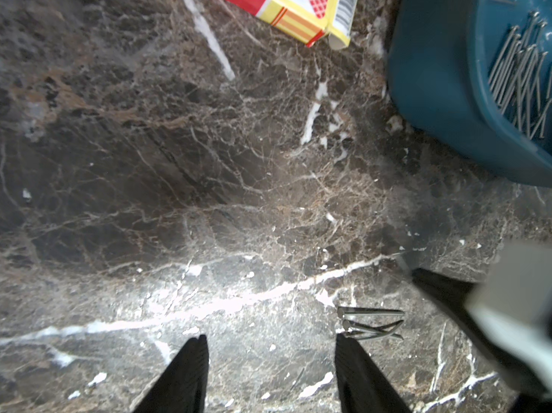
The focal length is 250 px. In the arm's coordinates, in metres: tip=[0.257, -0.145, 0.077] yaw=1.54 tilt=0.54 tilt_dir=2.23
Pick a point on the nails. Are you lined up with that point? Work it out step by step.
Nails: at (371, 330)
Going straight down, the gripper lands at: (229, 282)
Error right in the image ~ 0.114 m
Error up in the image ~ -0.058 m
Image right, in the arm's axes = (cos(yaw), sin(yaw)) = (cos(1.54), sin(1.54)) = (0.031, 1.000)
Image up, in the arm's axes = (-sin(yaw), cos(yaw)) = (-1.000, 0.031)
Move = error right * image right + error up * image up = 0.114 * (0.031, 1.000) + (-0.058) * (-1.000, 0.031) = (0.062, 0.112) m
New position = tip + move = (0.257, -0.145) + (0.062, 0.112) = (0.319, -0.033) m
Length of the move = sqrt(0.062**2 + 0.112**2) = 0.128 m
Lined up (within 0.02 m)? 0.128 >= 0.02, so no
